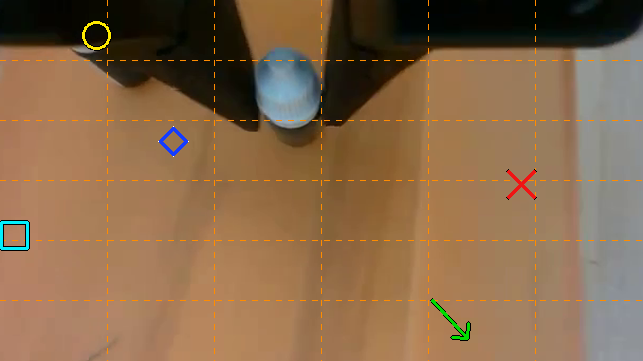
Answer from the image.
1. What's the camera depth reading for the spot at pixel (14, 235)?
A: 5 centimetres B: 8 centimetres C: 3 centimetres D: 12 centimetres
D
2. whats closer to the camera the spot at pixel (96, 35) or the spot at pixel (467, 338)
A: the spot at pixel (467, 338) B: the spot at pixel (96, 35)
B
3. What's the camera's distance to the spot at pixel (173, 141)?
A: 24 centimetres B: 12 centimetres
B
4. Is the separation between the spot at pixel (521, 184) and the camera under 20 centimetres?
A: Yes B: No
A
